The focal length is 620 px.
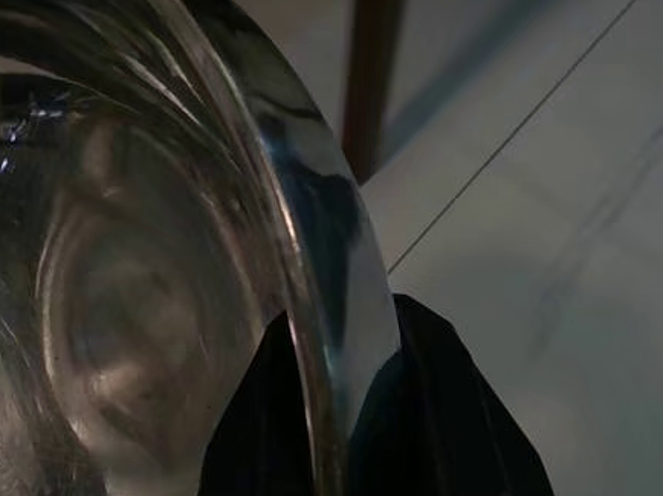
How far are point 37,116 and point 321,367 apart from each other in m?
0.101

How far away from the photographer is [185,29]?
0.225 ft

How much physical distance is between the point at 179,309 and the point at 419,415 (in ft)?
0.226

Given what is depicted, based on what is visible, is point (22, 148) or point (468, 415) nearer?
point (468, 415)

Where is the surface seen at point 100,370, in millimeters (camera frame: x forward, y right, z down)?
(136, -52, 27)

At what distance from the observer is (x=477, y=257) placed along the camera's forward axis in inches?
33.65

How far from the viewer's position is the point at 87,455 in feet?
0.448

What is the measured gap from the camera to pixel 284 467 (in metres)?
0.067

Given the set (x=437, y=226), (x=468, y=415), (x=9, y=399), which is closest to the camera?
(x=468, y=415)

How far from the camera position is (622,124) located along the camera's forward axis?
0.981 meters

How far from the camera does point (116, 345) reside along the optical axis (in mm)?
135

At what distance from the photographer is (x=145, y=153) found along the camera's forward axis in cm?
12.1

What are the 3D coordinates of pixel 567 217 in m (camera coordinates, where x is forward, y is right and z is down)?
(0.894, 0.328, -0.043)

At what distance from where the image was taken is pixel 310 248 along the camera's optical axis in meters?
0.068

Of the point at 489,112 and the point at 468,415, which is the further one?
the point at 489,112

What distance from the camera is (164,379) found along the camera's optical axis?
131 mm

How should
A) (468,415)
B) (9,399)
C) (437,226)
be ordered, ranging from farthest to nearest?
(437,226) > (9,399) > (468,415)

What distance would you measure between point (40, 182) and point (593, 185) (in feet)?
2.964

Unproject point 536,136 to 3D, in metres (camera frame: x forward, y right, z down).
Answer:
(0.958, 0.307, -0.168)

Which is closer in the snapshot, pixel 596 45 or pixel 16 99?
pixel 16 99

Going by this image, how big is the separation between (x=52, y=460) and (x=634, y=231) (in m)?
0.900

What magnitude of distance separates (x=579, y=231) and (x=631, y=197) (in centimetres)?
10.3
